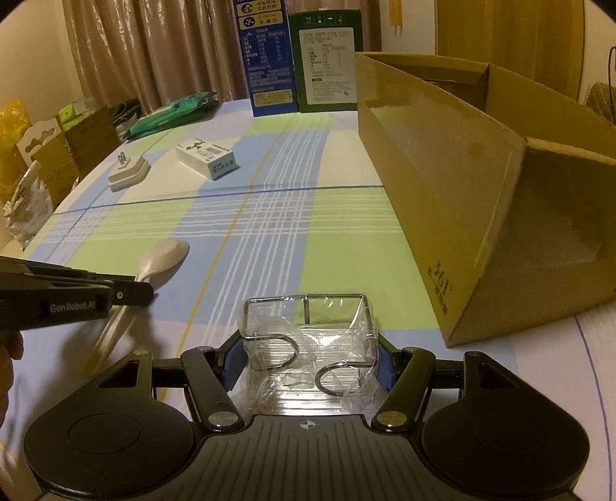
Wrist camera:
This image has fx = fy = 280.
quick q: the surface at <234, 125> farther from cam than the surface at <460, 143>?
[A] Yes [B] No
[A]
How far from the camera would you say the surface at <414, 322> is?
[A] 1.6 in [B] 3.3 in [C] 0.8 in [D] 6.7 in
[D]
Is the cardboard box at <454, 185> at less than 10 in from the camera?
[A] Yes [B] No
[A]
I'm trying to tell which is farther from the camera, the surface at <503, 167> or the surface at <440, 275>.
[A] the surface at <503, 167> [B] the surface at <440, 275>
[B]
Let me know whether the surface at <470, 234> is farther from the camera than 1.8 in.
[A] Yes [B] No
[A]
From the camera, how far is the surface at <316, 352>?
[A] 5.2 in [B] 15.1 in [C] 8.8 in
[A]
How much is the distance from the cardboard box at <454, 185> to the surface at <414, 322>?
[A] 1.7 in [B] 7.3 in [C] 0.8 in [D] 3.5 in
[D]
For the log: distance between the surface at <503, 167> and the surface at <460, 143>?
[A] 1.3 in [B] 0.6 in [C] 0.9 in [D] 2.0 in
[A]
